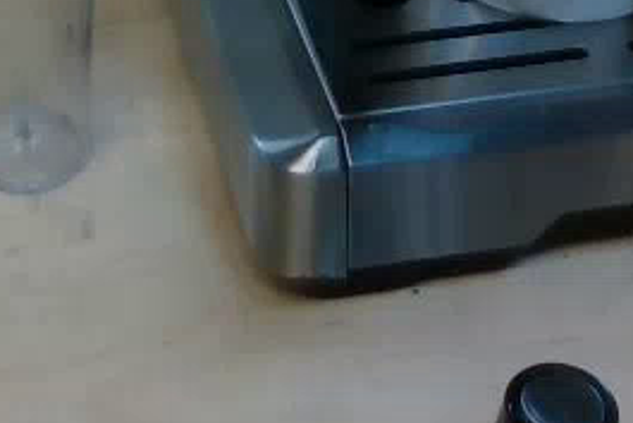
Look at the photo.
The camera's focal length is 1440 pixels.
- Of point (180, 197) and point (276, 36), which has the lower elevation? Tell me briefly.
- It's point (180, 197).
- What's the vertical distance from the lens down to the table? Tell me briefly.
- It's 32.5 cm up.
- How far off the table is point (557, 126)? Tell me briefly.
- Its height is 5.3 cm.
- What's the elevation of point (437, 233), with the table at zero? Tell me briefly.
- It's 2.6 cm up.
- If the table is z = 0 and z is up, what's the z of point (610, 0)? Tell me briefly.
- Its height is 6.4 cm.
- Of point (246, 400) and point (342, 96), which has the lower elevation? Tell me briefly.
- It's point (246, 400).
